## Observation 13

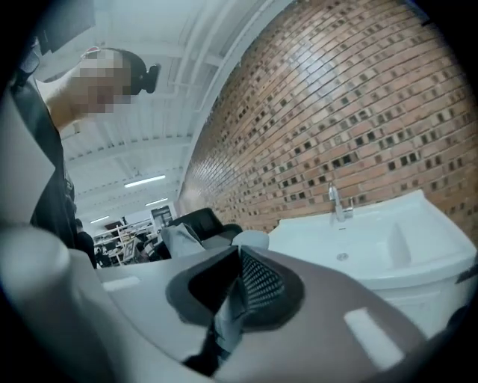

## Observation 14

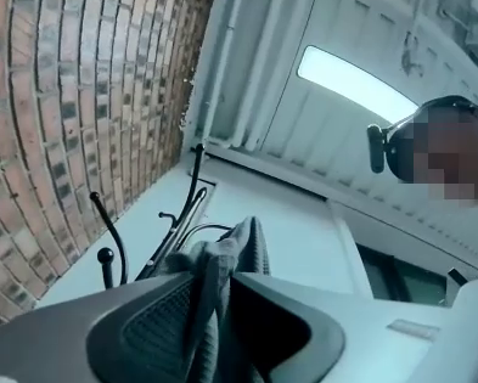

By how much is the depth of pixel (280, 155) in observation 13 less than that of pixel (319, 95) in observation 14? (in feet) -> 1.7
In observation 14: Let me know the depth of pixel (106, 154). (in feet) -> 1.8
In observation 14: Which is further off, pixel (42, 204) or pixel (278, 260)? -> pixel (278, 260)
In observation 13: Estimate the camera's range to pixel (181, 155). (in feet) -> 10.0
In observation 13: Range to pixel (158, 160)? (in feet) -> 9.0
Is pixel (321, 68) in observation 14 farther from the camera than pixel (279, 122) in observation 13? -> yes
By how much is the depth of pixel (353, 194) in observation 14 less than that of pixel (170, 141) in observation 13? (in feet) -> 1.7
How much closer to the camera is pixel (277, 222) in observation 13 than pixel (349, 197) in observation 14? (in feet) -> 1.8
